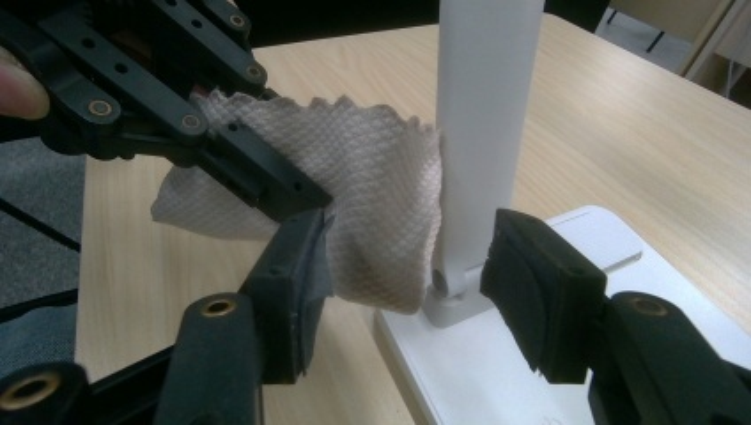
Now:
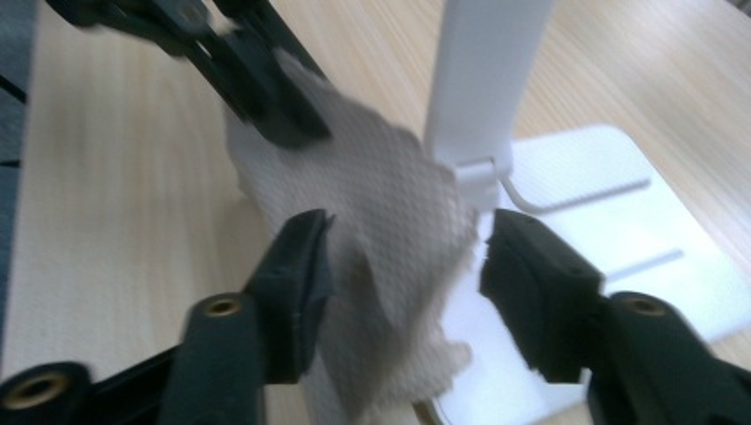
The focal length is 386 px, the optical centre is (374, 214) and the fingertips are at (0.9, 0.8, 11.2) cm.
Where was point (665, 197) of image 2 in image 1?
[658, 264]
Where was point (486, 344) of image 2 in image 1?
out of view
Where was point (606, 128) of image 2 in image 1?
[593, 207]
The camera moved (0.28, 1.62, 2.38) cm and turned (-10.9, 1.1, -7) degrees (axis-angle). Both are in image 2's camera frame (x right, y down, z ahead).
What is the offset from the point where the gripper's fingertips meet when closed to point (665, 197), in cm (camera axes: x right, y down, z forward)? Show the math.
Match in image 1: (658, 264)
Lens distortion: small
With the camera's turn undone = (658, 264) rotated by (10.9, -1.1, 7) degrees = (639, 223)
Shift in x = 639 - 665 = -26 px
Pixels from centre = 639 - 374 = 265 px
Depth = (focal length * move right - pixels from centre * move ahead) / shift = (386 * 0.28 - 265 * 2.38) / (-26) = (108.08 - 630.7) / (-26) = -522.62 / (-26) = 20.1 cm
Right of the camera = (x - centre x) * depth / focal length = (665 - 374) * 20.1 / 386 = 15.2 cm
Down from the camera = (y - centre y) * depth / focal length = (197 - 214) * 20.1 / 386 = -0.9 cm
From the fingertips = (right, down, depth) - fingertips = (15.2, -0.9, 20.1) - (0.9, 0.8, 11.2) = (14.3, -1.7, 8.9) cm
Between the fingers? no
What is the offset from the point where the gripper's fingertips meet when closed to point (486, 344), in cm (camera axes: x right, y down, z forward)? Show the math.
Match in image 1: out of view, so can't triangulate
Estimated depth ~ 15.2 cm
Right of the camera = (x - centre x) * depth / focal length = (486 - 374) * 15.2 / 386 = 4.4 cm
Down from the camera = (y - centre y) * depth / focal length = (344 - 214) * 15.2 / 386 = 5.1 cm
From the fingertips = (right, down, depth) - fingertips = (4.4, 5.1, 15.2) - (0.9, 0.8, 11.2) = (3.5, 4.3, 4.0) cm
Between the fingers? no
